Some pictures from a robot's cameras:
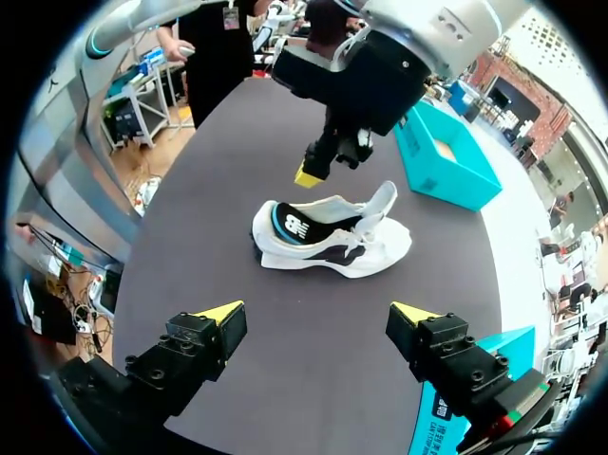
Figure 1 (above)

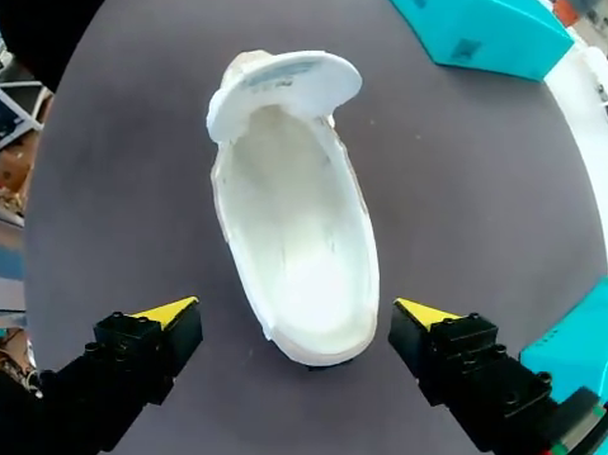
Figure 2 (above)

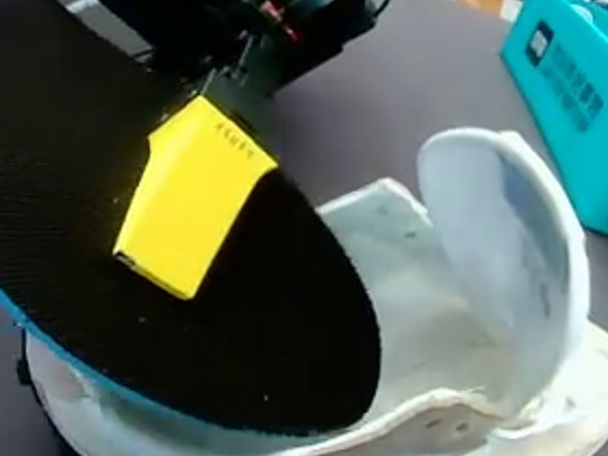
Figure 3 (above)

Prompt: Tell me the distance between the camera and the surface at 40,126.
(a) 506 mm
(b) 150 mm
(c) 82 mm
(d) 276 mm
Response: (c)

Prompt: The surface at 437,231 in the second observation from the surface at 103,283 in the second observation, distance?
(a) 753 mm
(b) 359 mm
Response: (b)

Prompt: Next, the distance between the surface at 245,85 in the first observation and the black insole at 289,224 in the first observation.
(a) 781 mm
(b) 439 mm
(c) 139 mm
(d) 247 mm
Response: (a)

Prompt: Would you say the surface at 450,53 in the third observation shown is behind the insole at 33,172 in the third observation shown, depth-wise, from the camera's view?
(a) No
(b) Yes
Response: (b)

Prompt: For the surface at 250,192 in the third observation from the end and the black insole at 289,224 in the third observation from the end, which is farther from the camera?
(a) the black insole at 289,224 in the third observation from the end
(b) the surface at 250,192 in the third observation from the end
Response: (b)

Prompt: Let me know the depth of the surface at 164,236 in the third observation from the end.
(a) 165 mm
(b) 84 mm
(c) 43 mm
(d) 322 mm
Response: (d)

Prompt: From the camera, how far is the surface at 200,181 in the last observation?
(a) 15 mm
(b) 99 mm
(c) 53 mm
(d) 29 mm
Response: (b)

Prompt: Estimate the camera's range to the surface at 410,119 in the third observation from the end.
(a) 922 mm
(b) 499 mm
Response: (b)

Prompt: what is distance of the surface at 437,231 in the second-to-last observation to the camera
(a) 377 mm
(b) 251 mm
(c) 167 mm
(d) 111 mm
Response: (b)

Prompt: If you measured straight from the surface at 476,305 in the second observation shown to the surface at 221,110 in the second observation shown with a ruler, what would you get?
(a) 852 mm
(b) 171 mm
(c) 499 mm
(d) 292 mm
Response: (d)

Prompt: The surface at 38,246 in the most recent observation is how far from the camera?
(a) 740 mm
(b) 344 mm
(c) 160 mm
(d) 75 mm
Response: (d)

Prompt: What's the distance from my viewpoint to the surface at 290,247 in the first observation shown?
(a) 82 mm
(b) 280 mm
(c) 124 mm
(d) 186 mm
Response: (b)

